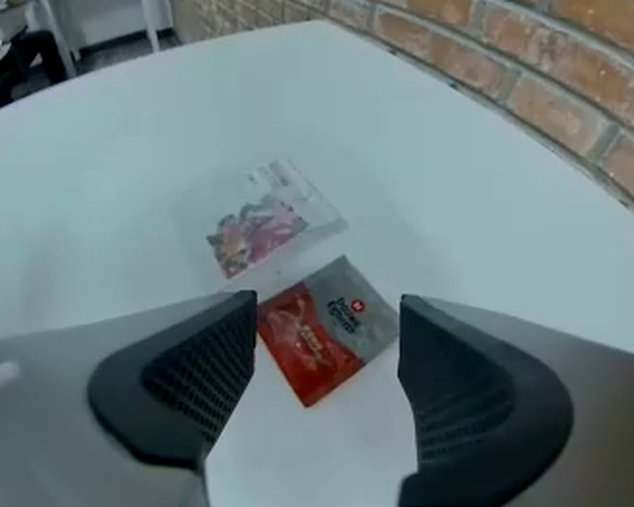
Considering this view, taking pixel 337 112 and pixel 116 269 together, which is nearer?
pixel 116 269

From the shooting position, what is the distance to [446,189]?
0.731 feet

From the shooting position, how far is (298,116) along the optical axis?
264mm

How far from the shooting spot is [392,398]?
0.500ft

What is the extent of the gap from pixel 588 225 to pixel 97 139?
1.574ft

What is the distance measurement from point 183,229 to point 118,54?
287.7cm

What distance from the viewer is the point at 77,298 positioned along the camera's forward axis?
0.168 m

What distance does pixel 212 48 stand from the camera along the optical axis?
0.339 m

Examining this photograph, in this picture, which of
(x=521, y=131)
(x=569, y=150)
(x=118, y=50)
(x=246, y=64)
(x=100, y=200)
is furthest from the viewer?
(x=118, y=50)

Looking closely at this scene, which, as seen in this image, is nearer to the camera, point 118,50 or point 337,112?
point 337,112

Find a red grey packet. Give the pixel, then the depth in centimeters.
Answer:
(321,340), 16.5 centimeters

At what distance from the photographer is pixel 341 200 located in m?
0.214

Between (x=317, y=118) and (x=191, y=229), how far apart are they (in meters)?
0.162

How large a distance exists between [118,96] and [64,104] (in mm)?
82

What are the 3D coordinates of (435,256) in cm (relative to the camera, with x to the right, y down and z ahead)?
(8.0, 0.5, 19.3)

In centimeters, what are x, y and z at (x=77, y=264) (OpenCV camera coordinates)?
(-16.8, 1.8, 17.9)

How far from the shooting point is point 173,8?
1.612 meters

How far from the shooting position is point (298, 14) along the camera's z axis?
0.477 metres
